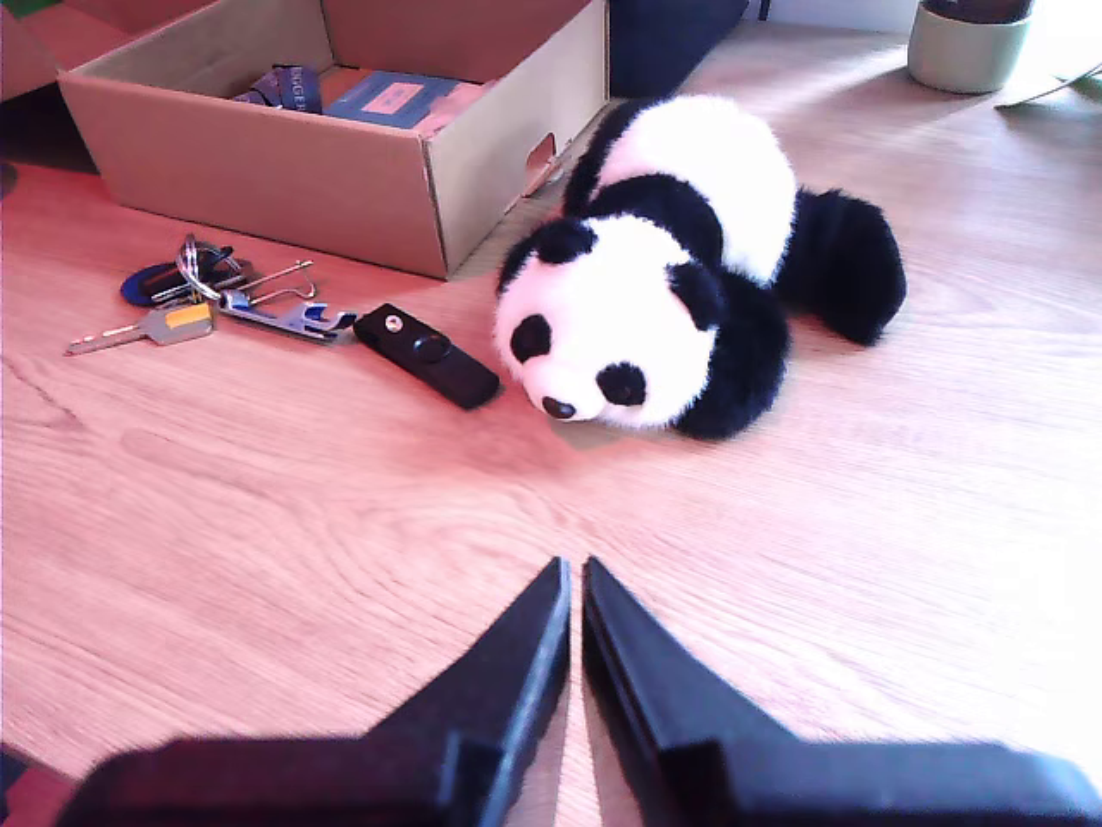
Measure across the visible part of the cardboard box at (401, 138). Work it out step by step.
Physical span ≈ 25.2 cm
Endpoints: (85, 138), (574, 138)
Span in pixels = 574 - 85 = 489 px
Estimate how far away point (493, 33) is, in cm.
48.1
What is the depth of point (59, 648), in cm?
23.3
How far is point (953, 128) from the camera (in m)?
0.448
